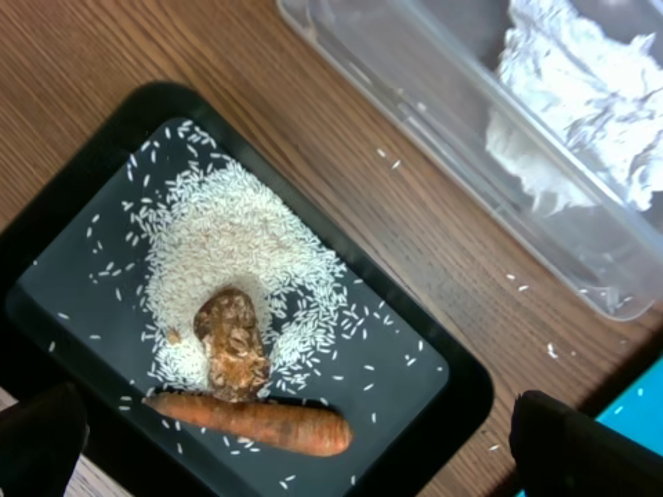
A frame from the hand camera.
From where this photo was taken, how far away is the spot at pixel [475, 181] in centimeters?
Somewhere near 29.6 cm.
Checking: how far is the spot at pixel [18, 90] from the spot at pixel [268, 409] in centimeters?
I'd say 24.6 cm.
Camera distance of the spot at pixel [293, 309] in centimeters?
About 28.4 cm from the camera.
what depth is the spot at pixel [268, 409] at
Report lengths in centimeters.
The camera is 27.0 cm from the spot at pixel [268, 409].
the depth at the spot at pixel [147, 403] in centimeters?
It's 26.7 cm away.
